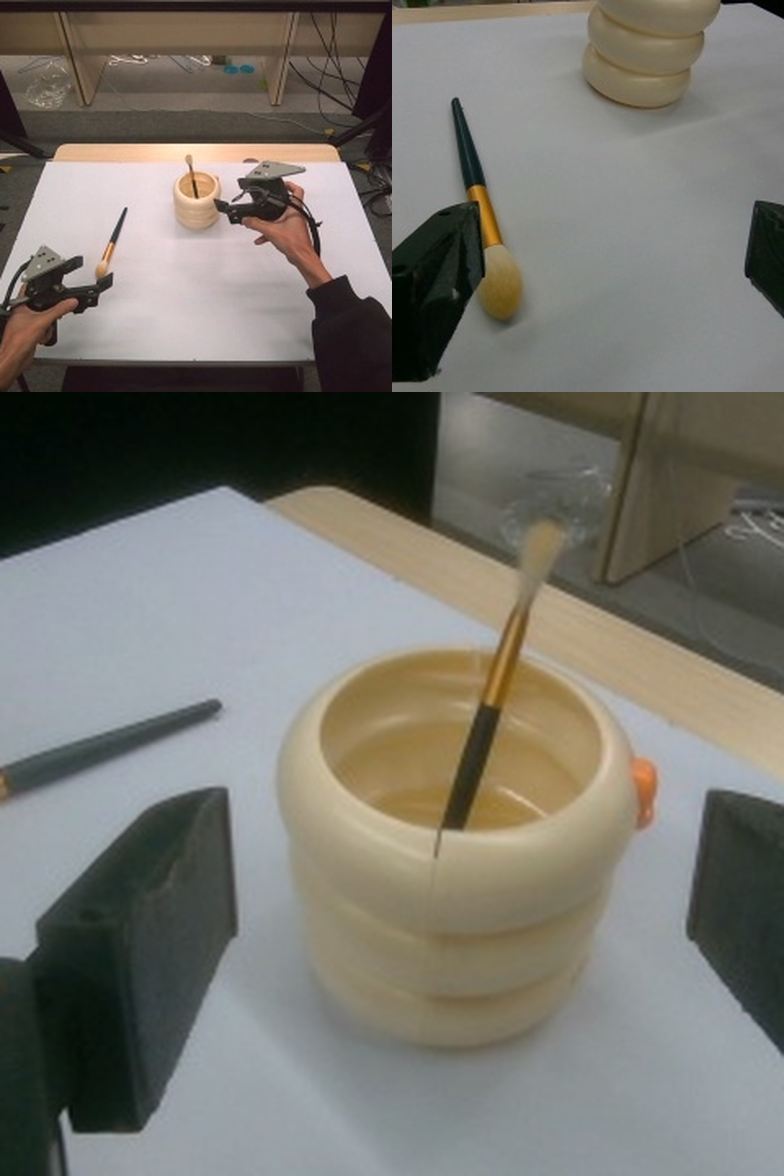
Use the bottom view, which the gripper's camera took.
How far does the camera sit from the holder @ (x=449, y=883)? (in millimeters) Somewhere near 172 mm.
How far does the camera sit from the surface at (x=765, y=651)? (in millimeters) Somewhere near 1583 mm.
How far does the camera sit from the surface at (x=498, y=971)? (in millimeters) Somewhere near 198 mm.
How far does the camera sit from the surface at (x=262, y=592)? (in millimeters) Somewhere near 442 mm.
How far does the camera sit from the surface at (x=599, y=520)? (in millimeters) Somewhere near 1957 mm.
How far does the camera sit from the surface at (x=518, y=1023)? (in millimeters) Somewhere near 222 mm.
